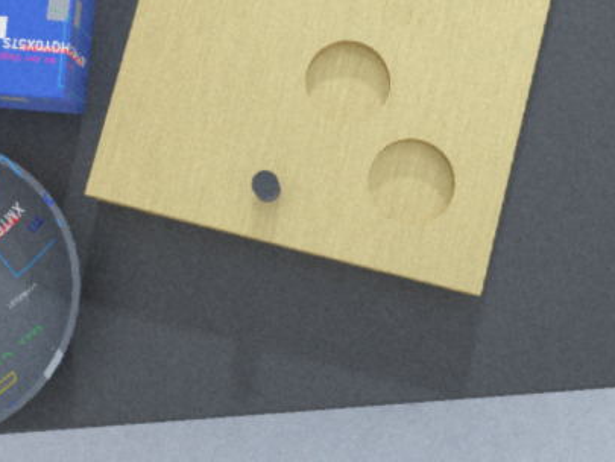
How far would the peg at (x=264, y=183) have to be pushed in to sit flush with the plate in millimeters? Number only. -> 25
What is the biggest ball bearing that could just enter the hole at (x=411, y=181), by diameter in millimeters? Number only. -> 39
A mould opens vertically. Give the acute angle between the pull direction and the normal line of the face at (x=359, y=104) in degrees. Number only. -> 0
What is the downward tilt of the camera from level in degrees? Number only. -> 87
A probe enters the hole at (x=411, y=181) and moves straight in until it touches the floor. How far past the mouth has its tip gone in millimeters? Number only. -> 10
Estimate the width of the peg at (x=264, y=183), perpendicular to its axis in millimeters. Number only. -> 11
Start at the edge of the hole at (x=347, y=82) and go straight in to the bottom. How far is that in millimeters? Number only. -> 9
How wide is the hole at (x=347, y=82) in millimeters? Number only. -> 38
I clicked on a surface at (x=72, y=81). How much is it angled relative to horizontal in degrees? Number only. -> 89
